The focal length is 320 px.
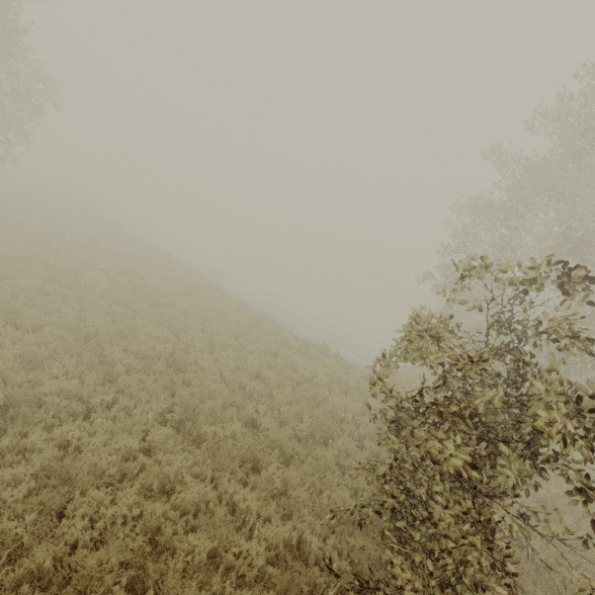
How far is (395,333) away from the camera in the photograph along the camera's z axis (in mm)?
25986

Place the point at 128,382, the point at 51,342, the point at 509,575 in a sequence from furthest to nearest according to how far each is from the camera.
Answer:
the point at 51,342
the point at 128,382
the point at 509,575

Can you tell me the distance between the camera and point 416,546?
4.13 meters

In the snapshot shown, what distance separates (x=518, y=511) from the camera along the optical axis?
374cm

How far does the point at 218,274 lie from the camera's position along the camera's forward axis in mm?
23880

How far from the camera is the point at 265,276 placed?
30.1 m

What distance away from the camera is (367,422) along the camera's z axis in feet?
32.3

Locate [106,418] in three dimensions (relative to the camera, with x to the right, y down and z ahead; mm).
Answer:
(-4313, 2743, 7186)

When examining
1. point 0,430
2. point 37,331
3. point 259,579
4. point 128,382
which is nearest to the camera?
point 259,579

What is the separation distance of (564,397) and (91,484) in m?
6.82

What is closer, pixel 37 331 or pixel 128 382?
pixel 128 382

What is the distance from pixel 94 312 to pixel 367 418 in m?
9.83

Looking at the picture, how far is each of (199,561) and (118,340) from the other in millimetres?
6599

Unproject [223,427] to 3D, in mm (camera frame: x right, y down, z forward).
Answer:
(-1881, 3339, 8081)

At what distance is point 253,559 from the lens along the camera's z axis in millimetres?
5062

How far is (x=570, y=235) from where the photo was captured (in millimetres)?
11618

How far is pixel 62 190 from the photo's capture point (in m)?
33.1

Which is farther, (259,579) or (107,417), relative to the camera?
(107,417)

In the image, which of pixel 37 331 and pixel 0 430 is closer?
pixel 0 430

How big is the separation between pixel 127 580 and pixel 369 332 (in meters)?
20.5

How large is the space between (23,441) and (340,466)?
677cm
